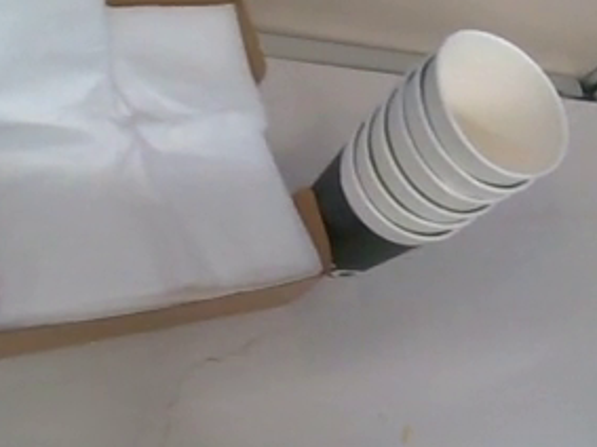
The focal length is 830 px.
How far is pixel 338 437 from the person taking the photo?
0.53 m

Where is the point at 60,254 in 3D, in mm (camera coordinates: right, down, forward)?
(-126, 16, 439)

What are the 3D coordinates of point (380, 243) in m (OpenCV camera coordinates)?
(0.049, 0.012, 0.501)

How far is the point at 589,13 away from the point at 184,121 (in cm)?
41.0

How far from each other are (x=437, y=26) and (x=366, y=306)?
264 mm

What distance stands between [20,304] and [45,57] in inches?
5.88

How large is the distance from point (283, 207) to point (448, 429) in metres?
0.20

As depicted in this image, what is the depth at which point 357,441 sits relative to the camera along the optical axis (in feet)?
1.75

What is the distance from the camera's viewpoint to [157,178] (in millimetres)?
485

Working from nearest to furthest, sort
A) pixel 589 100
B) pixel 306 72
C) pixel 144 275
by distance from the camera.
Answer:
pixel 144 275
pixel 306 72
pixel 589 100

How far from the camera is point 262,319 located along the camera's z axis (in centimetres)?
53.7

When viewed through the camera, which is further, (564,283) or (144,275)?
(564,283)

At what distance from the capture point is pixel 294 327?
54.5 cm

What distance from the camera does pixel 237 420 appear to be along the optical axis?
0.50m

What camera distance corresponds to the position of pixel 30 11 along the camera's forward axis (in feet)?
1.58

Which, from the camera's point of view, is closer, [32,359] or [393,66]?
[32,359]

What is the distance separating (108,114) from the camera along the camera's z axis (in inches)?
19.06

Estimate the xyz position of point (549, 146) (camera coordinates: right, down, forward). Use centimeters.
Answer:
(13.5, -4.1, 44.9)

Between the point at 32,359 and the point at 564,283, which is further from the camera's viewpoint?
the point at 564,283

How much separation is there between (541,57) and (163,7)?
40.3cm

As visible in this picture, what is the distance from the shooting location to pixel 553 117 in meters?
0.46

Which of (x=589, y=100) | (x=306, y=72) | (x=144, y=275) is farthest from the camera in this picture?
(x=589, y=100)

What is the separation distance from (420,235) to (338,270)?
0.08 meters
